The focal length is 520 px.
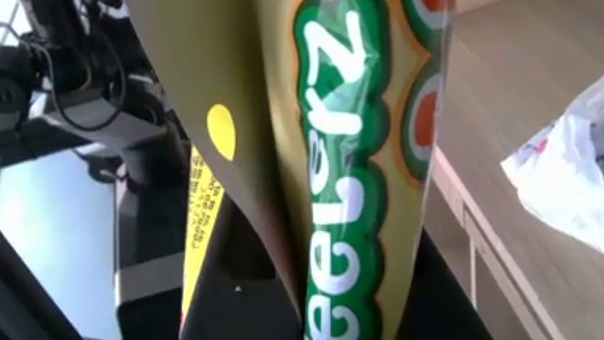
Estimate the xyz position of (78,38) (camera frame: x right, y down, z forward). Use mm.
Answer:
(-255, -150, 562)

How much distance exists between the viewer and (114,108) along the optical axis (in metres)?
0.620

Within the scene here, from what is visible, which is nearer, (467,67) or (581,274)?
(581,274)

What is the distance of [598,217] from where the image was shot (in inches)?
19.63

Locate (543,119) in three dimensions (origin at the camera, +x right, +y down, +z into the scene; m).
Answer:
(0.330, -0.071, 0.738)

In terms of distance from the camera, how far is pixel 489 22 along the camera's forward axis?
0.913m

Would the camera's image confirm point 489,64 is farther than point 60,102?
Yes

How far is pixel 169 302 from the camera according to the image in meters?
0.658

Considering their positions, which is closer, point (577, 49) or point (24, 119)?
point (24, 119)

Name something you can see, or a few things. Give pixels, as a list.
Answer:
- pouch (339, 105)

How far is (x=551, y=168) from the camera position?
54.6cm

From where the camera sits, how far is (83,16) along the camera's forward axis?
56.3 cm

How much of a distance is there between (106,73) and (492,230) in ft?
1.636

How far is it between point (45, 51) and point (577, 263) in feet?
2.081

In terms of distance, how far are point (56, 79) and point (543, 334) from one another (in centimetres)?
59.5

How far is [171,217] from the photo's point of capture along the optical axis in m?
0.737

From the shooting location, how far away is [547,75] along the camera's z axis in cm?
79.5

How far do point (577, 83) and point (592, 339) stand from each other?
0.390m
